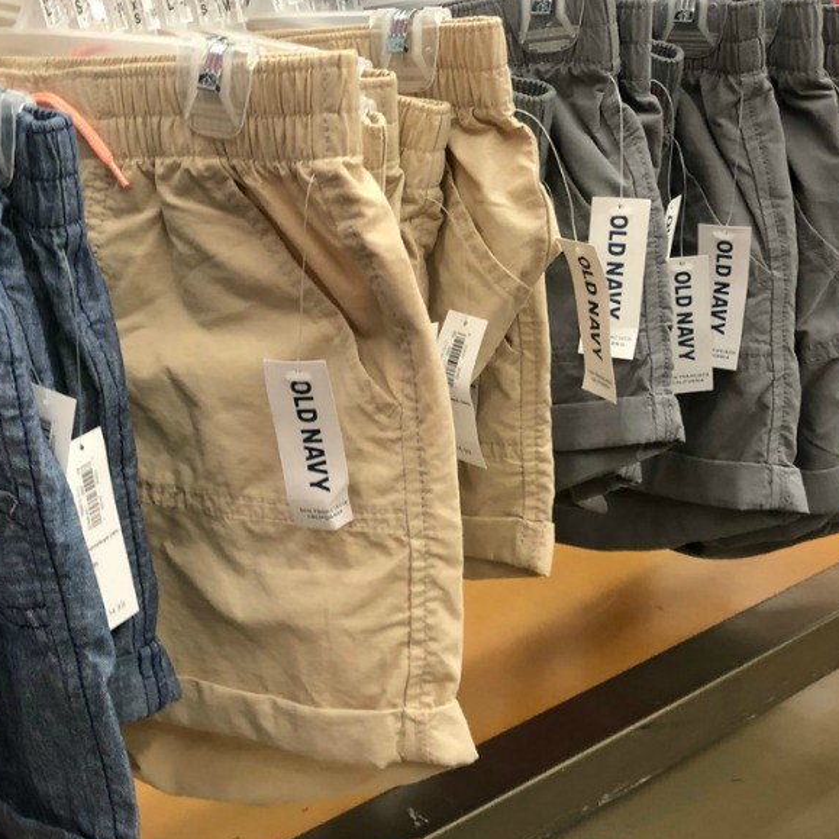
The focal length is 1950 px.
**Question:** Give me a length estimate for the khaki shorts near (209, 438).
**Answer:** around 321 millimeters

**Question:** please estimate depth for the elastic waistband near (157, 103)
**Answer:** Looks like 826 millimeters.

